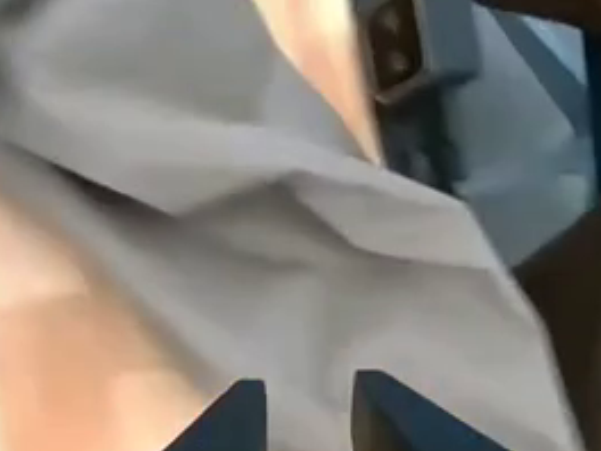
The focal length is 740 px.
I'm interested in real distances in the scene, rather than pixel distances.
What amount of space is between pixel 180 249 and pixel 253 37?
0.092 m

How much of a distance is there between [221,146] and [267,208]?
32 millimetres

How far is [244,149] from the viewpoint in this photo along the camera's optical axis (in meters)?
0.280

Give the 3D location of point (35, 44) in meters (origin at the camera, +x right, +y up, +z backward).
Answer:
(-0.099, 0.067, -0.272)

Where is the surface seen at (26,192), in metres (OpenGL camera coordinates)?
(-0.113, 0.013, -0.295)

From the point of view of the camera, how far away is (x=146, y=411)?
304mm

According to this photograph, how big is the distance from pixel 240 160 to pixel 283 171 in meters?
0.017

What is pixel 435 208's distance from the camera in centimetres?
27.6

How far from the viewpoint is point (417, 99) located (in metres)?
0.321

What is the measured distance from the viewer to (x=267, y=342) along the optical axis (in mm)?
298

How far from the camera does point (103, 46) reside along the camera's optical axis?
283 millimetres

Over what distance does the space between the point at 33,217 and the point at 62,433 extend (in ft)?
0.296

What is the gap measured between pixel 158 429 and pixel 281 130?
0.443 feet

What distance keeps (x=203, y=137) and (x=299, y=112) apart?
49 mm

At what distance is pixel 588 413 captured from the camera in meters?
0.566

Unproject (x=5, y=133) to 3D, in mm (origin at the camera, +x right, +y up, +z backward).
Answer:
(-119, 37, -290)

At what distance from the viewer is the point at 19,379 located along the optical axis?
28.7 cm

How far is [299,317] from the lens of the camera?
0.989 feet
